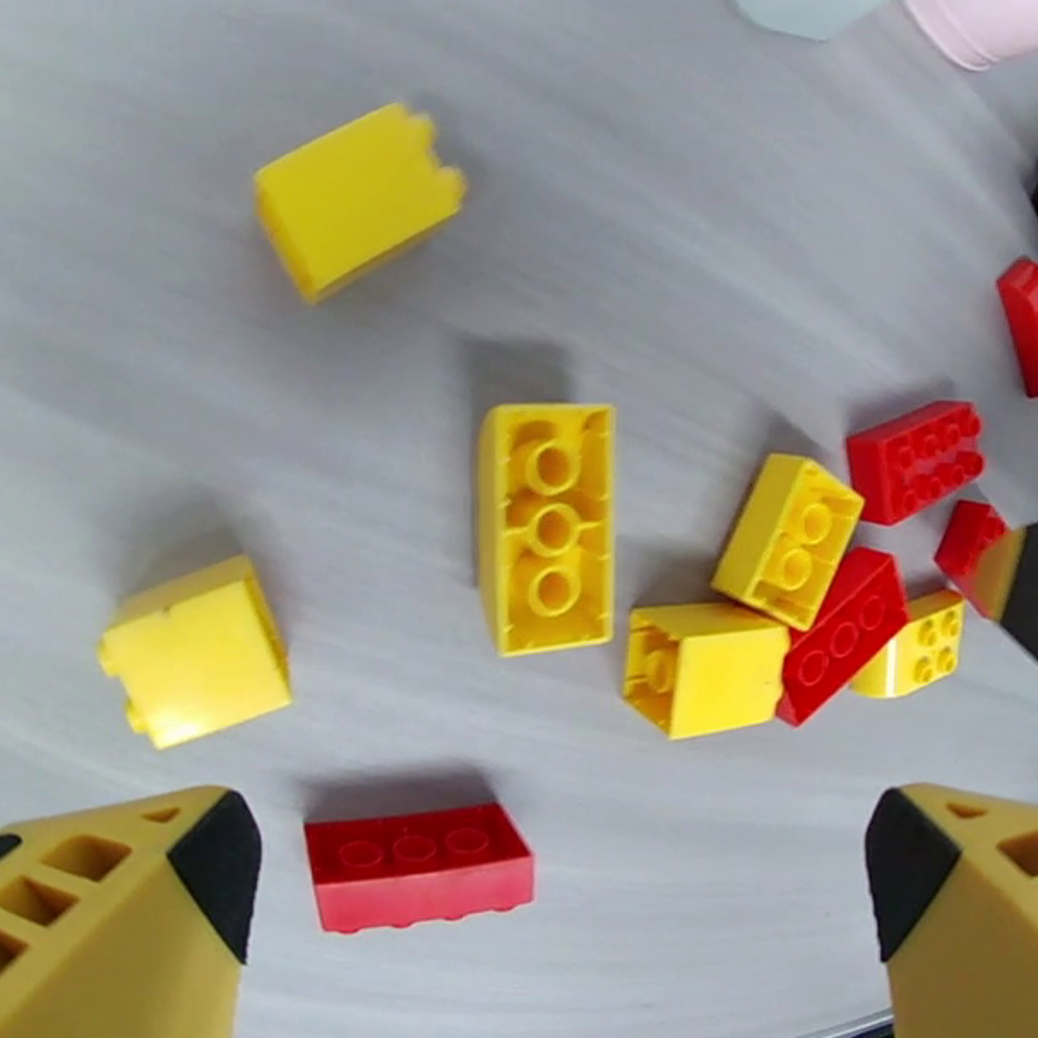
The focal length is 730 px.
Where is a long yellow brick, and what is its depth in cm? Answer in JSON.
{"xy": [545, 528], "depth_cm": 19.0}
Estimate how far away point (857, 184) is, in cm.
23.9
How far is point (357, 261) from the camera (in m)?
0.150
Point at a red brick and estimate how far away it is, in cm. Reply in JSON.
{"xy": [420, 865], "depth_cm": 17.9}
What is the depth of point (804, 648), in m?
0.227
